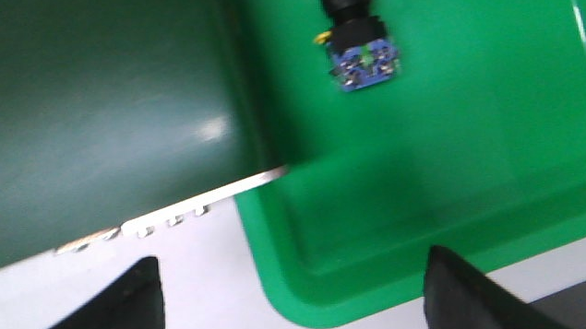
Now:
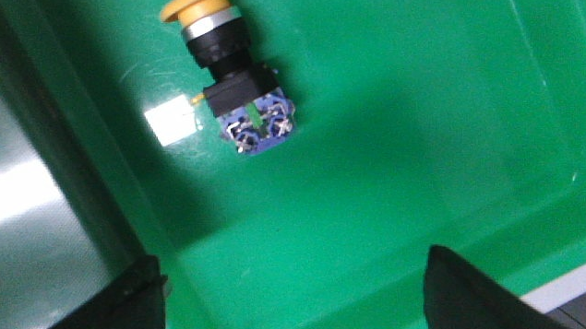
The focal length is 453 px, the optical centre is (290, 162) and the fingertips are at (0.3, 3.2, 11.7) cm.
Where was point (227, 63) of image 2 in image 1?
[350, 13]
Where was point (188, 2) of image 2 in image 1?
out of view
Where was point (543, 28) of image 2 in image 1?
out of view
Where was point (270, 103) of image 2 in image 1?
[380, 48]
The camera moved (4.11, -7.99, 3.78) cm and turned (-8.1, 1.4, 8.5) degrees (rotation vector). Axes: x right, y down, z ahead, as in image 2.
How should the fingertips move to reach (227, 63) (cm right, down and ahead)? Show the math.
In image 1: (350, 13)
Lens distortion: small
Corrected for the turn = (350, 13) rotated by (8.1, -1.4, -8.5) degrees = (313, -68)
Shift in y = -68 − 63 = -131 px
Pixels from centre = -68 − 162 = -230 px
Depth = (focal length × move down − pixels from centre × move ahead) ÷ shift = (453 × (-7.99) − (-230) × 3.78) ÷ (-131) = (-3619.47 − (-869.4)) ÷ (-131) = -2750.07 ÷ (-131) = 21.0 cm
Right of the camera = (x − centre x) × depth ÷ focal length = (227 − 290) × 21.0 ÷ 453 = -2.9 cm
Down from the camera = (y − centre y) × depth ÷ focal length = (63 − 162) × 21.0 ÷ 453 = -4.6 cm
Offset = (right, down, depth) − fingertips = (-2.9, -4.6, 21.0) − (0.3, 3.2, 11.7) = (-3.2, -7.8, 9.3) cm
If I closed now, would that point be between the fingertips? no
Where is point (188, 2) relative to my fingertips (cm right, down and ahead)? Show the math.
In image 1: out of view, so can't triangulate
Depth by eye ≈ 19.4 cm
Right of the camera = (x − centre x) × depth ÷ focal length = (188 − 290) × 19.4 ÷ 453 = -4.4 cm
Down from the camera = (y − centre y) × depth ÷ focal length = (2 − 162) × 19.4 ÷ 453 = -6.9 cm
Offset = (right, down, depth) − fingertips = (-4.4, -6.9, 19.4) − (0.3, 3.2, 11.7) = (-4.7, -10.1, 7.7) cm
If I closed now, would that point be between the fingertips? no
